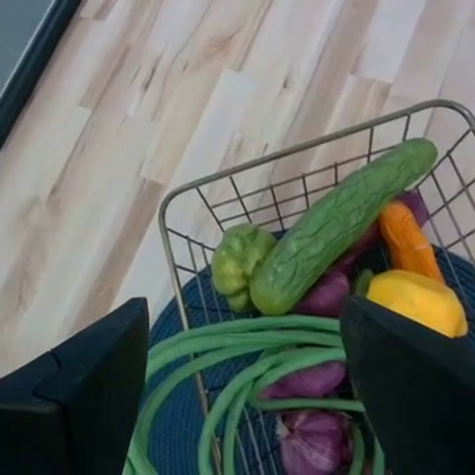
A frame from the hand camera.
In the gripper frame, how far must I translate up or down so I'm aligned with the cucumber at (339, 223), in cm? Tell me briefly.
Move 3.0 centimetres down.
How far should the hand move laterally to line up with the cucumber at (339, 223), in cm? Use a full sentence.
To be in line with the cucumber at (339, 223), the fingertips should slide 7.9 centimetres right.
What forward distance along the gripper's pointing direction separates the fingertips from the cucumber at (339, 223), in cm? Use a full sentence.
The gripper's remaining advance to be level with the cucumber at (339, 223) is 17.5 centimetres.
